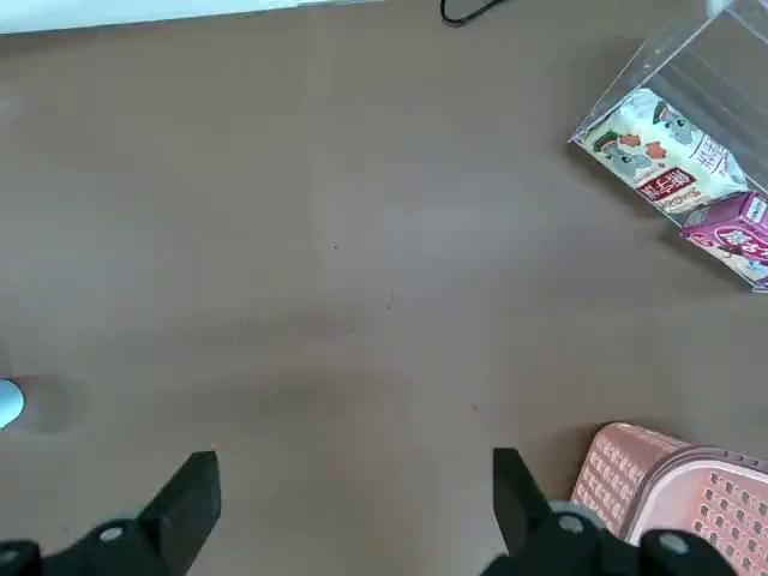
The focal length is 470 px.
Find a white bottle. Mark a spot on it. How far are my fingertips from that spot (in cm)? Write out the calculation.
Where the fingertips would meet: pixel (360, 452), depth ≈ 15.6 cm
White bottle: pixel (12, 399), depth ≈ 57.1 cm
Ahead = object depth - fingertip depth = 57.1 - 15.6 = 41.5 cm
Right of the fingertips ≈ -45.3 cm
Down from the fingertips ≈ 8.0 cm
Total distance = sqrt(ahead^2 + right^2 + down^2) = sqrt(41.5^2 + (-45.3)^2 + 8.0^2) = 62.0 cm
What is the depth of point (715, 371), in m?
0.608
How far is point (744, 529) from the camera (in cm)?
54.4
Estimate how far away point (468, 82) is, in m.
0.588
